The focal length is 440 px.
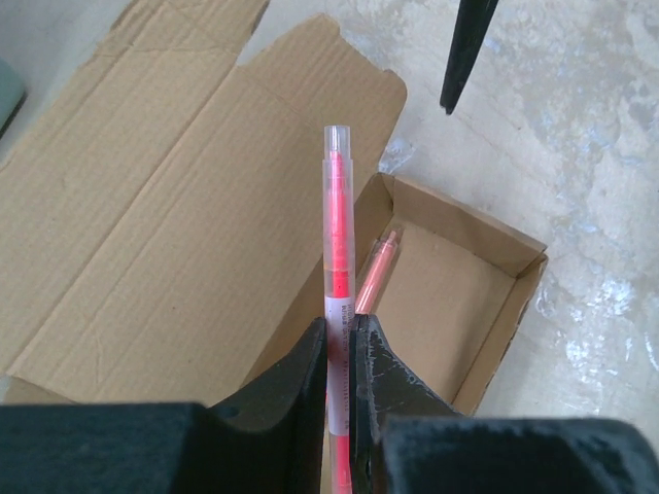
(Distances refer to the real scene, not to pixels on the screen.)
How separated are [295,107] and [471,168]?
129 millimetres

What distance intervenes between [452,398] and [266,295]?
0.402ft

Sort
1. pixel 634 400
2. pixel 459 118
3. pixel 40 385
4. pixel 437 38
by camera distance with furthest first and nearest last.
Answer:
pixel 437 38 > pixel 459 118 > pixel 634 400 > pixel 40 385

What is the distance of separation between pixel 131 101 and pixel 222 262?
0.084m

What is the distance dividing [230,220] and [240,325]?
5.2 centimetres

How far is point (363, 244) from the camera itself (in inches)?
10.68

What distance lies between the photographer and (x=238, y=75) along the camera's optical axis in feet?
0.726

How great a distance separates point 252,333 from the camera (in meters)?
0.225

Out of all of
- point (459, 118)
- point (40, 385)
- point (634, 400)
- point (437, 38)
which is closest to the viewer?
point (40, 385)

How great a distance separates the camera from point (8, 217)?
19.7 cm

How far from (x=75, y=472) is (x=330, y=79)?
0.211 metres

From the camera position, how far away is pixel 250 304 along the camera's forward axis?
225 millimetres

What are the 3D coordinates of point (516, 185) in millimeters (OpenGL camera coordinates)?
(123, 40, -280)

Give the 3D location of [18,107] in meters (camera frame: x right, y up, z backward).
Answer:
(-0.245, 0.110, -0.372)

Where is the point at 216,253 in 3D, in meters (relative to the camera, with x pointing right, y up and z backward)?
(-0.054, -0.003, -0.220)

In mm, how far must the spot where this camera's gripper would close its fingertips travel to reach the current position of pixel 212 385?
104

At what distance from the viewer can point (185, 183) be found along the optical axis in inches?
8.49

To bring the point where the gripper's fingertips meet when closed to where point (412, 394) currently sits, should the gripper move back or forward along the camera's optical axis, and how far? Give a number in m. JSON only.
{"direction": "back", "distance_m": 0.066}

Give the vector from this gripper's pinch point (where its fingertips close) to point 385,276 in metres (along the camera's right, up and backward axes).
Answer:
(0.029, 0.007, -0.127)

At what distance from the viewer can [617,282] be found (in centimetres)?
25.1

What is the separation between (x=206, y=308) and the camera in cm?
21.9

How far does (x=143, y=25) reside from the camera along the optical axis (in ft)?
0.683

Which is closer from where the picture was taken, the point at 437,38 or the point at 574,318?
the point at 574,318

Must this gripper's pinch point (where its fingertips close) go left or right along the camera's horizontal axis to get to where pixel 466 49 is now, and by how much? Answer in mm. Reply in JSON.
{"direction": "right", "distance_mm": 31}

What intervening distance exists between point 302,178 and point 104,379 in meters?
0.131

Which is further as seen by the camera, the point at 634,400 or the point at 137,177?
the point at 634,400

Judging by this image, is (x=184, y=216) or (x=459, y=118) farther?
(x=459, y=118)
